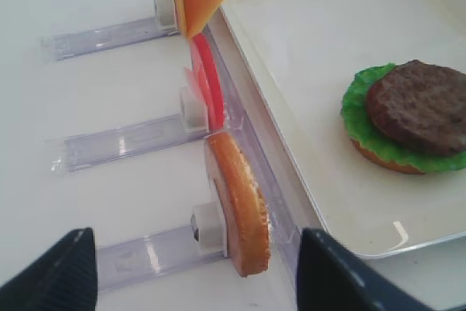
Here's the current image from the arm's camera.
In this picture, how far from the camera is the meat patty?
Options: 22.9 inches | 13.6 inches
13.6 inches

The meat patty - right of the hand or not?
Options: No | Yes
Yes

